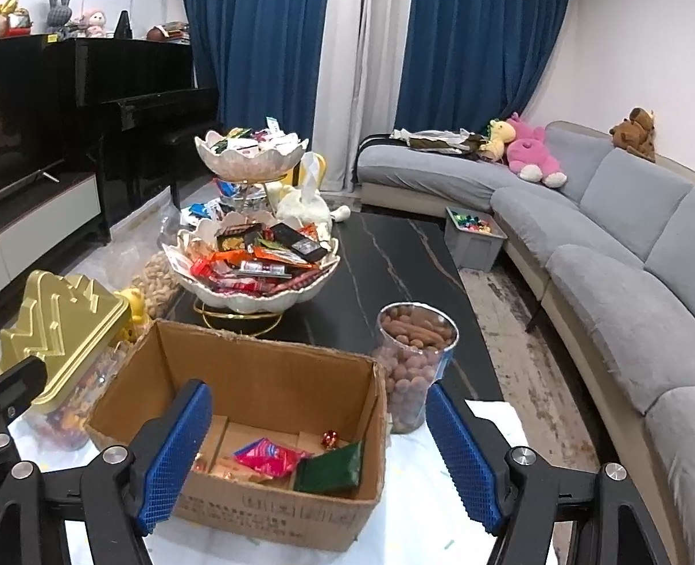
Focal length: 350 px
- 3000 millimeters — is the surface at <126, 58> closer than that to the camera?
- yes
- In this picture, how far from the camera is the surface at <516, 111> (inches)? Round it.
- 90 inches
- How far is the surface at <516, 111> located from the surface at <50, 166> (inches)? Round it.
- 120 inches
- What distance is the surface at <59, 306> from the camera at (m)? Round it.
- 0.30 meters
